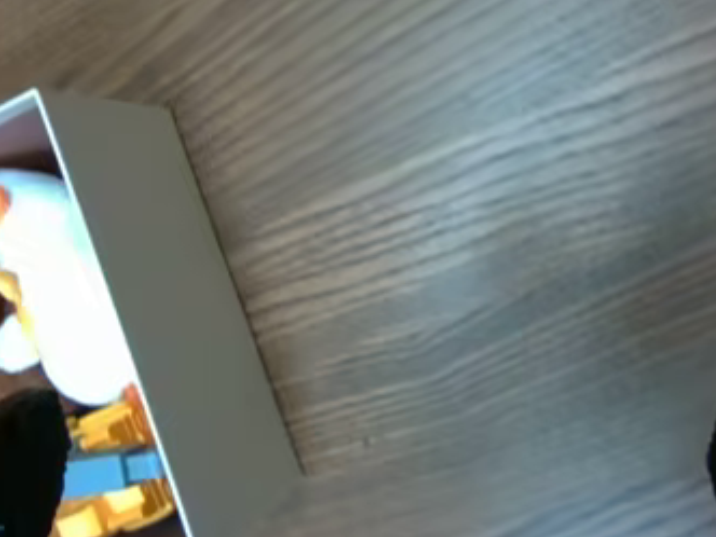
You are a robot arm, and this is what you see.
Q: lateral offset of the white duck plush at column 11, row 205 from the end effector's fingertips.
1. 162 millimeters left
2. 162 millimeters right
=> 1
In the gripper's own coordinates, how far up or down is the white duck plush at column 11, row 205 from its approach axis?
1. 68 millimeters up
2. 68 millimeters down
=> 2
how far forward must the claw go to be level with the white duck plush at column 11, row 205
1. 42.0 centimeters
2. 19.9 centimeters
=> 2
